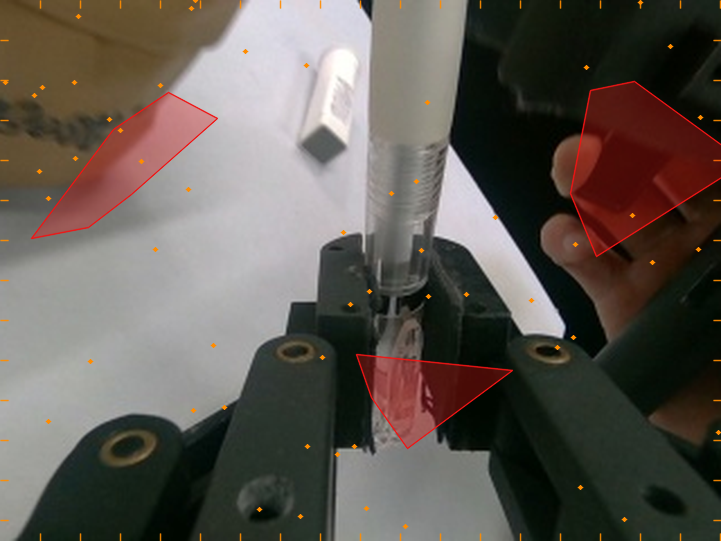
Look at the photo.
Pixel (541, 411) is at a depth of 6 centimetres.
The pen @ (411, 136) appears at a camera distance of 8 centimetres.
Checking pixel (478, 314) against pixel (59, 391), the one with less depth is pixel (478, 314).
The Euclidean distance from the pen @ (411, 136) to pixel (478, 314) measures 3 centimetres.
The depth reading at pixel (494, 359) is 8 centimetres.
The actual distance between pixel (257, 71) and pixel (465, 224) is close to 20 centimetres.
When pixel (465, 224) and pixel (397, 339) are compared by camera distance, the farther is pixel (465, 224).
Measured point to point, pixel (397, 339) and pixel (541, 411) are 4 centimetres apart.
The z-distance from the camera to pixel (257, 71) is 25 centimetres.
